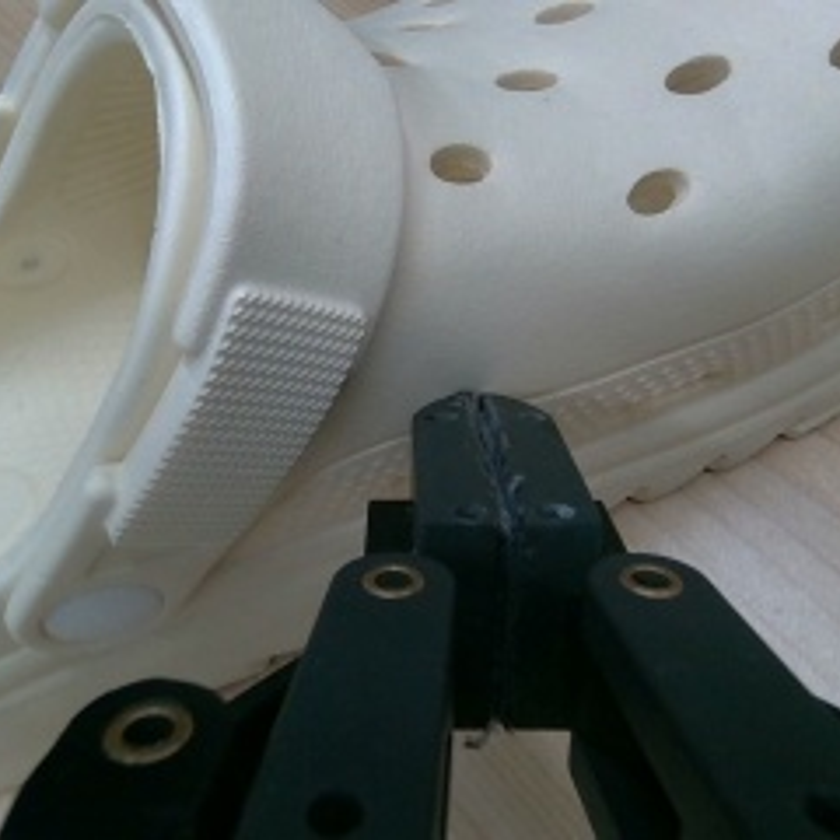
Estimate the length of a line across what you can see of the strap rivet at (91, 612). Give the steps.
True size ~ 1.3 cm
Opposite edges: (50, 612), (162, 612)
Size in the image = 162 - 50 = 112 px
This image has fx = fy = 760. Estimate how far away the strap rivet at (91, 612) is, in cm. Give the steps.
Distance from the camera = focal length * true size / size in the image = 760 * 1.3 / 112 = 8.8 cm
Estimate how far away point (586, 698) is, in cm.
7.7
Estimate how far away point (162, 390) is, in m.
0.078
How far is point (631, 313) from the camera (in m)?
0.117
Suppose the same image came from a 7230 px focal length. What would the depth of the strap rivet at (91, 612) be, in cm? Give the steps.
Distance from the camera = focal length * true size / size in the image = 7230 * 1.3 / 112 = 83.9 cm
